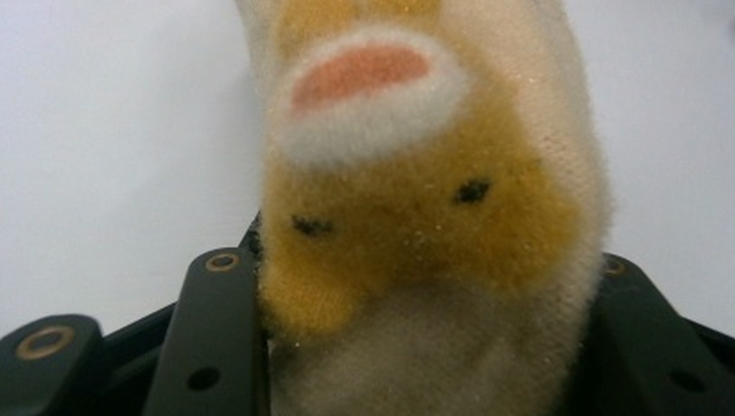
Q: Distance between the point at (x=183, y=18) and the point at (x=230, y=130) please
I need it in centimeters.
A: approx. 6 centimeters
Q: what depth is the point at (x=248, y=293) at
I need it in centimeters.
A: approx. 7 centimeters
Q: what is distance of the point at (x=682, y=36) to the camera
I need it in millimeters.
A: approx. 170 millimeters
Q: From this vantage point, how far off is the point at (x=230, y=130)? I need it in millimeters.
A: approx. 149 millimeters
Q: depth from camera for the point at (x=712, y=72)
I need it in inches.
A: approx. 7 inches
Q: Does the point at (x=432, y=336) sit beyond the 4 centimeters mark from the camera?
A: yes
